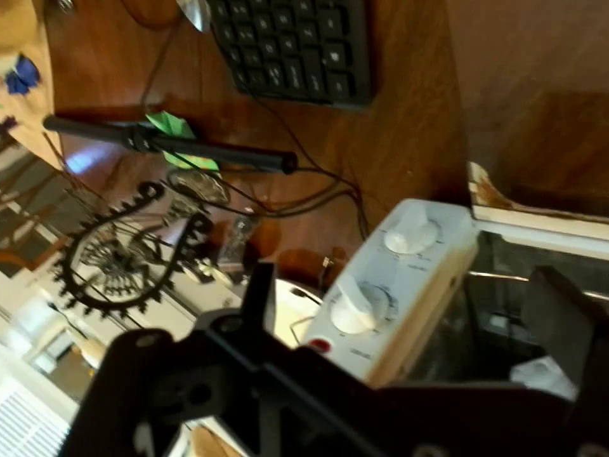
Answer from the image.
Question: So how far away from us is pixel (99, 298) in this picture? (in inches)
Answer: 19.9

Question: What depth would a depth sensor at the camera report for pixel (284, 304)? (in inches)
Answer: 27.1

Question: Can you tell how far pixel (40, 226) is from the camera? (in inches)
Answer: 64.3

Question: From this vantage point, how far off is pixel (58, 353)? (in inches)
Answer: 73.0

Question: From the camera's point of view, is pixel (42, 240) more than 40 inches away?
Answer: yes

